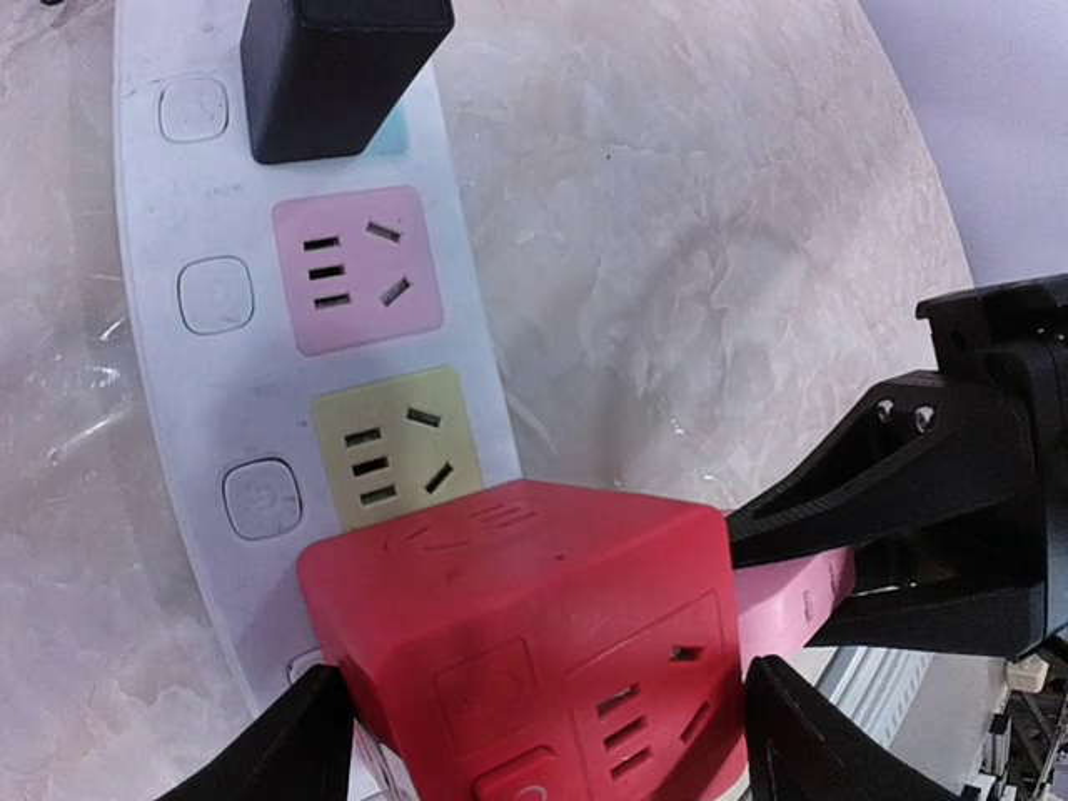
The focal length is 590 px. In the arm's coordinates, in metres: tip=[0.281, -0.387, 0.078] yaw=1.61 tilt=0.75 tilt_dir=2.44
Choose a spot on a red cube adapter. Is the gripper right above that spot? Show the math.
Red cube adapter: pixel (531, 638)
Spot straight below the gripper: (543, 693)
Error right in the image ≈ -0.014 m
Error up in the image ≈ 0.019 m
Image right, in the arm's axes = (cos(yaw), sin(yaw)) = (cos(1.61), sin(1.61)) = (-0.039, 0.999)
Image up, in the arm's axes = (-sin(yaw), cos(yaw)) = (-0.999, -0.039)
Move = error right · image right + error up · image up = -0.014 · (-0.039, 0.999) + 0.019 · (-0.999, -0.039) = (-0.018, -0.015) m
New position = tip + move = (0.281, -0.387) + (-0.018, -0.015) = (0.263, -0.402) m
Distance to move = √((-0.018)² + (-0.015)²) = 0.023 m
Lined up (within 0.02 m)? 0.023 ≥ 0.02, so no
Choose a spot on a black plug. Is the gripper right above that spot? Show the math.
Black plug: pixel (327, 65)
Spot straight below the gripper: (543, 693)
Error right in the image ≈ -0.039 m
Error up in the image ≈ 0.105 m
Image right, in the arm's axes = (cos(yaw), sin(yaw)) = (cos(1.61), sin(1.61)) = (-0.039, 0.999)
Image up, in the arm's axes = (-sin(yaw), cos(yaw)) = (-0.999, -0.039)
Move = error right · image right + error up · image up = -0.039 · (-0.039, 0.999) + 0.105 · (-0.999, -0.039) = (-0.103, -0.043) m
New position = tip + move = (0.281, -0.387) + (-0.103, -0.043) = (0.178, -0.430) m
Distance to move = √((-0.103)² + (-0.043)²) = 0.112 m
Lined up (within 0.02 m)? 0.112 ≥ 0.02, so no
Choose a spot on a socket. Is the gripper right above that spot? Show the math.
Socket: pixel (354, 249)
Spot straight below the gripper: (543, 693)
Error right in the image ≈ -0.023 m
Error up in the image ≈ 0.086 m
Image right, in the arm's axes = (cos(yaw), sin(yaw)) = (cos(1.61), sin(1.61)) = (-0.039, 0.999)
Image up, in the arm's axes = (-sin(yaw), cos(yaw)) = (-0.999, -0.039)
Move = error right · image right + error up · image up = -0.023 · (-0.039, 0.999) + 0.086 · (-0.999, -0.039) = (-0.085, -0.026) m
New position = tip + move = (0.281, -0.387) + (-0.085, -0.026) = (0.196, -0.413) m
Distance to move = √((-0.085)² + (-0.026)²) = 0.089 m
Lined up (within 0.02 m)? 0.089 ≥ 0.02, so no
